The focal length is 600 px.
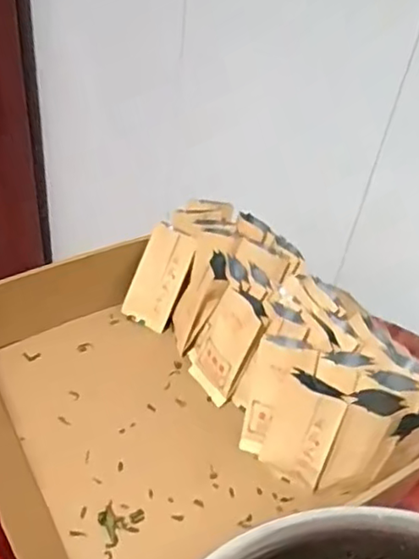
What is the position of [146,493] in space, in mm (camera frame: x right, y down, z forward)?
(-52, 178, 499)

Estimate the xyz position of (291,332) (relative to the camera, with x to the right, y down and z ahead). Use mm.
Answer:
(70, 45, 521)

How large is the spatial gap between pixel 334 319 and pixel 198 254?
147 millimetres

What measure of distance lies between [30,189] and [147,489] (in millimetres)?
689

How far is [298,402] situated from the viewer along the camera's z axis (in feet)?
1.635

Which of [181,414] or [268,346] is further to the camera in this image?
[181,414]

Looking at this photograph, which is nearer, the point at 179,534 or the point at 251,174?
the point at 179,534

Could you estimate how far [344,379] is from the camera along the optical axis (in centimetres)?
48.0

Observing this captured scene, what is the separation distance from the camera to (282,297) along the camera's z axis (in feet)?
1.837

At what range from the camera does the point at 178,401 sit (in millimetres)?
573

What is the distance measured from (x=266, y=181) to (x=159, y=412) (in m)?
0.633

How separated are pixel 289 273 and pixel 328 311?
0.058m

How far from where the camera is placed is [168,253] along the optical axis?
60.9 centimetres

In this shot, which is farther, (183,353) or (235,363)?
(183,353)

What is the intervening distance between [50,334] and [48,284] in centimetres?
5.9

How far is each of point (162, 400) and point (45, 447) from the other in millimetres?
116

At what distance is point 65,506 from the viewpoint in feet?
1.581

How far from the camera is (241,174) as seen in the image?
106.9 cm

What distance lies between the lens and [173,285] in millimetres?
618

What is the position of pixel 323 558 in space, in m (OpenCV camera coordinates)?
(0.075, 0.184, 0.404)

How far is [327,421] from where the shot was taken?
469 mm

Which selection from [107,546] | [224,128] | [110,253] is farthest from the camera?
[224,128]

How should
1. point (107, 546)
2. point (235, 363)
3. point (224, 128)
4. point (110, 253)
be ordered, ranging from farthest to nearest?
point (224, 128)
point (110, 253)
point (235, 363)
point (107, 546)
